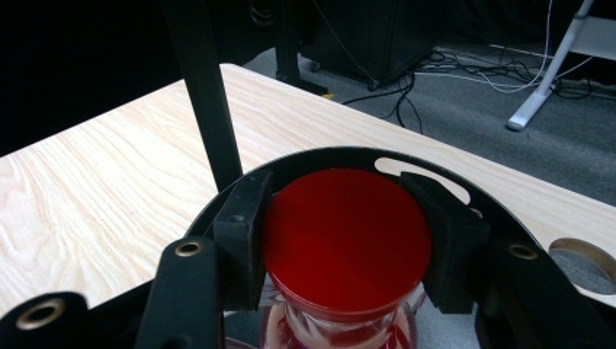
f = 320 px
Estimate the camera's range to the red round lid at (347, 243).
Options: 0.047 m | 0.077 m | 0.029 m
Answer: 0.077 m
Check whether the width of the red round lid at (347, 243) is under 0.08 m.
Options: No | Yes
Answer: Yes
